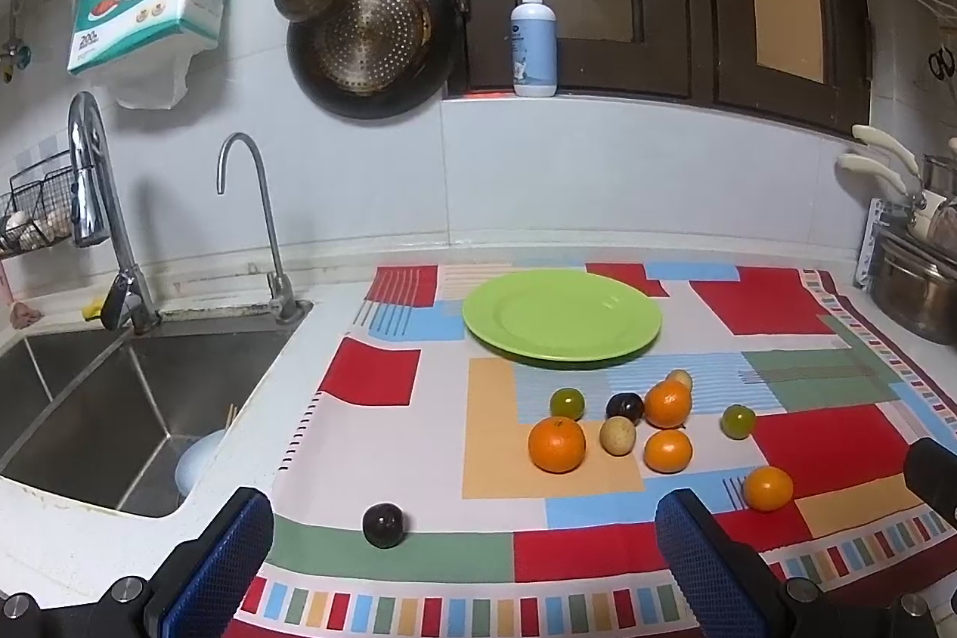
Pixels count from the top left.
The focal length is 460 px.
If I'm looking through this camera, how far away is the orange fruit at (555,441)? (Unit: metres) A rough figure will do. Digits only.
0.31
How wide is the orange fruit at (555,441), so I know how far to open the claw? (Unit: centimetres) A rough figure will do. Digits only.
4
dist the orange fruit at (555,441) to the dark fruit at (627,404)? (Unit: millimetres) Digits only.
76
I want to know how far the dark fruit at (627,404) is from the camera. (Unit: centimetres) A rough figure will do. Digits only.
34
